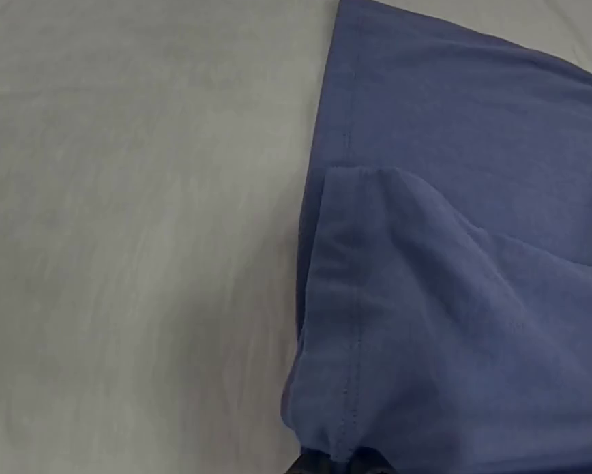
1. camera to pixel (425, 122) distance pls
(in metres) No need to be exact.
0.21 meters.
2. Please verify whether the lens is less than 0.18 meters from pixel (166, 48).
No.
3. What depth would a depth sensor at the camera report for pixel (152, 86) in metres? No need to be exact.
0.22 meters.
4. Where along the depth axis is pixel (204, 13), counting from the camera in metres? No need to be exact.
0.26 meters.
